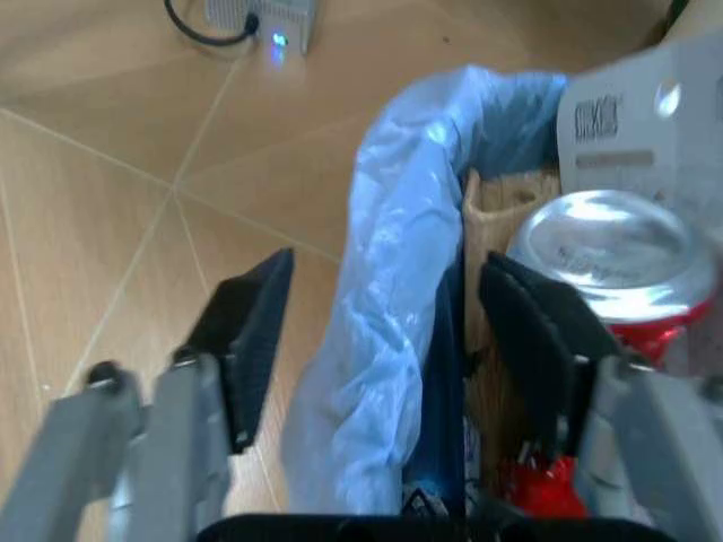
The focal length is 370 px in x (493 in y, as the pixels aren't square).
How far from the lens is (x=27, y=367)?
310 mm

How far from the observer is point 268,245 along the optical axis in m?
0.394

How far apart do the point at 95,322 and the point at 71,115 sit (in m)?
0.193

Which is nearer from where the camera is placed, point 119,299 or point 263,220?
point 119,299

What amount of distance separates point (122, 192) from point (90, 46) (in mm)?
170

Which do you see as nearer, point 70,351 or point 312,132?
point 70,351

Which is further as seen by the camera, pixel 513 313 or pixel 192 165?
pixel 192 165

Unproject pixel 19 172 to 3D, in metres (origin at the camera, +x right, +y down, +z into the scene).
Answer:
(-0.344, -0.078, 0.367)

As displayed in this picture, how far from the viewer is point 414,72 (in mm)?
534

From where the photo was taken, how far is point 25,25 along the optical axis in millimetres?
430

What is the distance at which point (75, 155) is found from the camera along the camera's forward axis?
1.262ft

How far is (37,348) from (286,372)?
21.6 cm

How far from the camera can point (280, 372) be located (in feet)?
1.173

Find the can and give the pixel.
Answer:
(603, 265)

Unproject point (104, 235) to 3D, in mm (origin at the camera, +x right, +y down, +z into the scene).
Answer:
(-254, -29, 362)

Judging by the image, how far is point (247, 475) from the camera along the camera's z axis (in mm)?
321

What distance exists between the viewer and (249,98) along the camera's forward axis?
45.7cm

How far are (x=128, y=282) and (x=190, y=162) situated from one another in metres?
0.121
